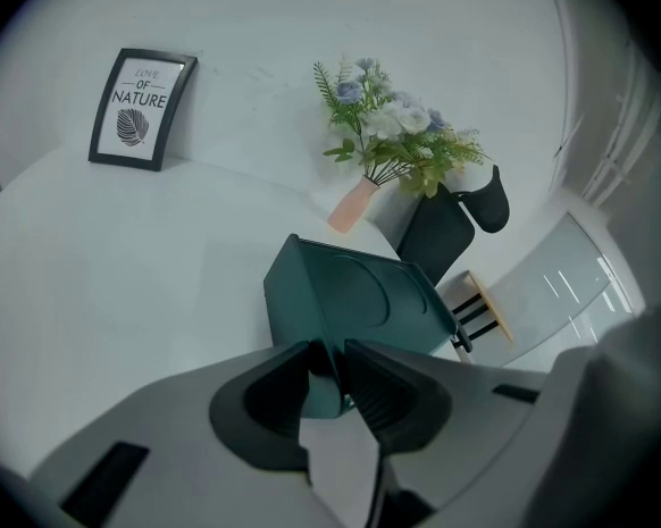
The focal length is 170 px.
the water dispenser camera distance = Can't see any water dispenser.
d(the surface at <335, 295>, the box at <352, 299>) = 1.7 cm.
